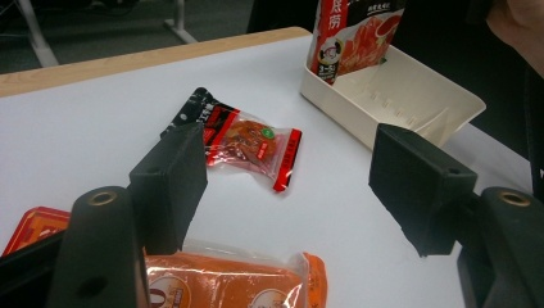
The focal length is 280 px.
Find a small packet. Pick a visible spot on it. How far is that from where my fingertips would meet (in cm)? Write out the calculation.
Where the fingertips would meet: pixel (284, 142), depth ~ 10.8 cm
Small packet: pixel (248, 144), depth ~ 32.5 cm
Forward = object depth - fingertip depth = 32.5 - 10.8 = 21.7 cm
Right of the fingertips ~ -3.2 cm
Down from the fingertips ~ -0.7 cm
Straight-line distance = sqrt(forward**2 + right**2 + down**2) = sqrt(21.7**2 + (-3.2)**2 + (-0.7)**2) = 21.9 cm
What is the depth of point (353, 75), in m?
0.446
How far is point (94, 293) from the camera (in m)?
0.049
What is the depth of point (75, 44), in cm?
149.6
